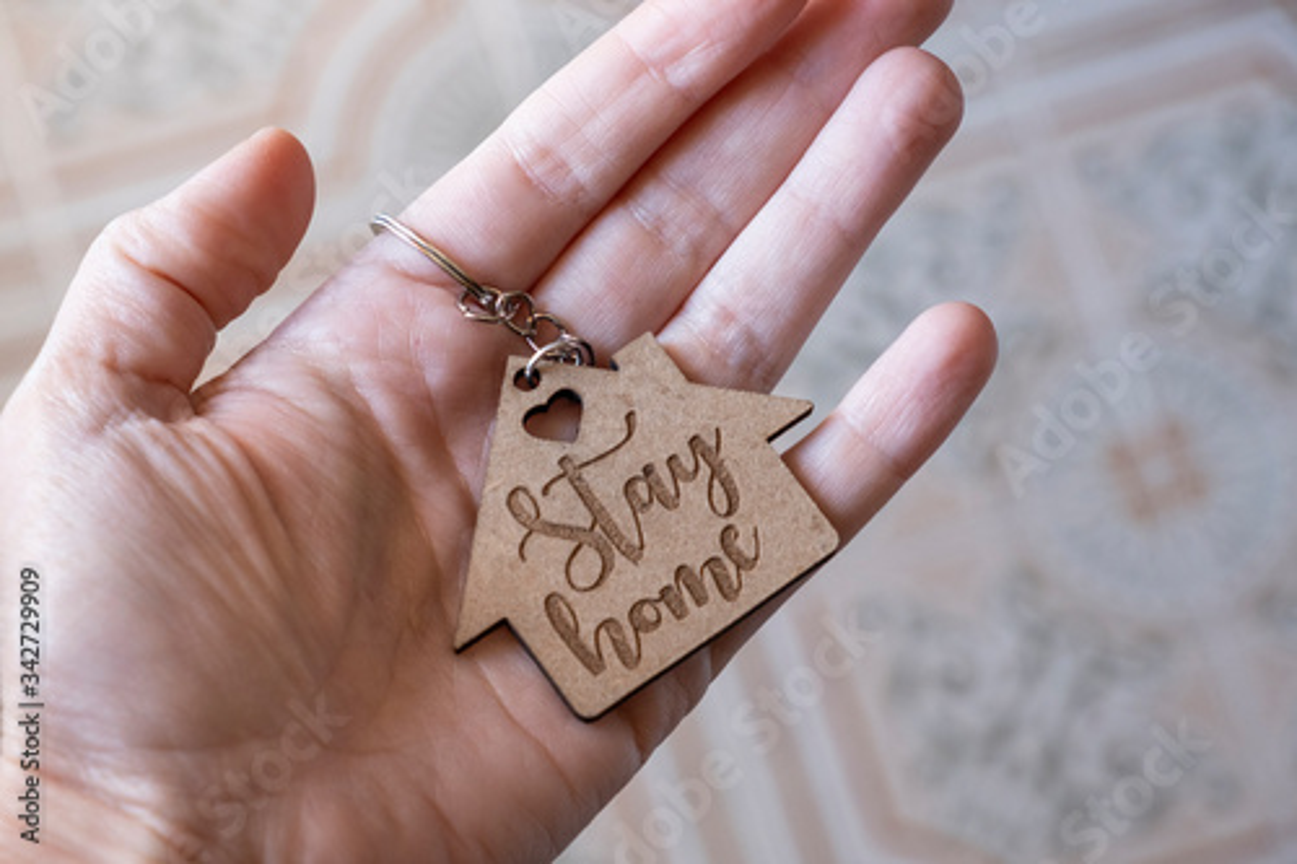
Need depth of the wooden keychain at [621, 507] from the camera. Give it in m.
Maybe 0.273 m.
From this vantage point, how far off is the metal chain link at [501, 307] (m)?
Depth: 0.284 m.
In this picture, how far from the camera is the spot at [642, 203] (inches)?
Somewhere near 11.6 in.
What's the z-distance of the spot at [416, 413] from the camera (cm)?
27.6 cm or so.
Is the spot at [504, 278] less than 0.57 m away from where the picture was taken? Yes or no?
Yes.
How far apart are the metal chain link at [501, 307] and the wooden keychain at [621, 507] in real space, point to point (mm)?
Estimated: 33 mm.
